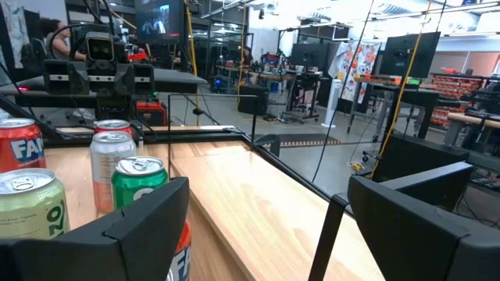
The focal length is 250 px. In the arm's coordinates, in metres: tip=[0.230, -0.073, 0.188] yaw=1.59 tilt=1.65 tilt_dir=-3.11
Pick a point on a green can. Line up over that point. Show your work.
Green can: at (139, 176)
Where the gripper would land: below the picture
Gap right in the picture ≈ -0.130 m
Gap up in the picture ≈ 0.168 m
Picture right, in the arm's axes = (cos(yaw), sin(yaw)) = (cos(1.59), sin(1.59)) = (-0.019, 1.000)
Picture up, in the arm's axes = (-sin(yaw), cos(yaw)) = (-1.000, -0.019)
Move = gap right × picture right + gap up × picture up = -0.130 × (-0.019, 1.000) + 0.168 × (-1.000, -0.019) = (-0.166, -0.133) m
New position = tip + move = (0.230, -0.073) + (-0.166, -0.133) = (0.064, -0.206) m
Length of the move = √((-0.166)² + (-0.133)²) = 0.213 m
Already lined up (within 0.02 m)? 0.213 ≥ 0.02, so no
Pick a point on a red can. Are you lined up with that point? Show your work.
Red can: at (106, 125)
Where the gripper would land: below the picture
Gap right in the picture ≈ -0.259 m
Gap up in the picture ≈ 0.334 m
Picture right, in the arm's axes = (cos(yaw), sin(yaw)) = (cos(1.59), sin(1.59)) = (-0.019, 1.000)
Picture up, in the arm's axes = (-sin(yaw), cos(yaw)) = (-1.000, -0.019)
Move = gap right × picture right + gap up × picture up = -0.259 × (-0.019, 1.000) + 0.334 × (-1.000, -0.019) = (-0.329, -0.265) m
New position = tip + move = (0.230, -0.073) + (-0.329, -0.265) = (-0.099, -0.338) m
Length of the move = √((-0.329)² + (-0.265)²) = 0.422 m
Lined up (within 0.02 m)? 0.422 ≥ 0.02, so no
